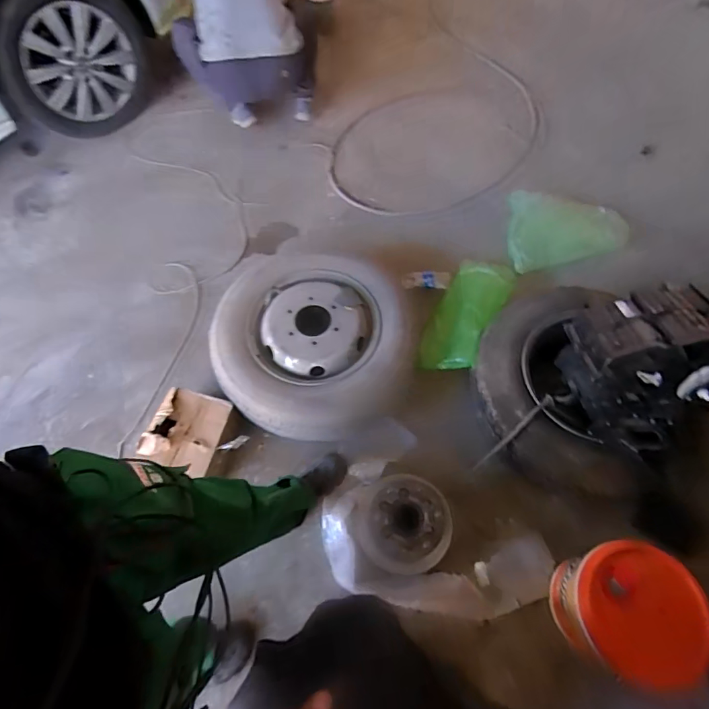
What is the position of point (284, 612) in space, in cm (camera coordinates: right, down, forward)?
(-18.5, 67.9, 116.1)

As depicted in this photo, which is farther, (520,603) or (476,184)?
(476,184)

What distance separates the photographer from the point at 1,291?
5.193 ft

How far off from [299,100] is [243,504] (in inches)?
63.91

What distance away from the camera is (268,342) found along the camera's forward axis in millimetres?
1282

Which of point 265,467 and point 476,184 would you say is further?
point 476,184

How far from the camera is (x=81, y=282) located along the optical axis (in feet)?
5.23

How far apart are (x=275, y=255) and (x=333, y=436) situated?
0.65 metres

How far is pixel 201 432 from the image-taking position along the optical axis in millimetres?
1217

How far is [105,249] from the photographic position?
64.98 inches

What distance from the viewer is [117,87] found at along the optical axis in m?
1.82

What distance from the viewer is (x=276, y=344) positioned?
127.5 centimetres

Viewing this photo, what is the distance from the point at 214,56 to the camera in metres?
1.62

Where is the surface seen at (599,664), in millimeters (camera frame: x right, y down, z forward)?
(597, 758, 1078)

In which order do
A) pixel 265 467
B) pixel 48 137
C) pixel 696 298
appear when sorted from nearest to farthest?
1. pixel 696 298
2. pixel 265 467
3. pixel 48 137

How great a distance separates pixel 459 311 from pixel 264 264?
66.2 cm

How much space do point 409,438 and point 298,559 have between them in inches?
17.67

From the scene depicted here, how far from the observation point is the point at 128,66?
1754 mm

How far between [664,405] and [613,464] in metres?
0.18

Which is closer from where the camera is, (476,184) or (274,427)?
(274,427)

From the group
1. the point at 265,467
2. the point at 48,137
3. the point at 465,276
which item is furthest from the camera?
the point at 48,137

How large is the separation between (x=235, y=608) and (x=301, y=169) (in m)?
1.57

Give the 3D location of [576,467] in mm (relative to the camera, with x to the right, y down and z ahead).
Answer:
(573, 293, 1142)
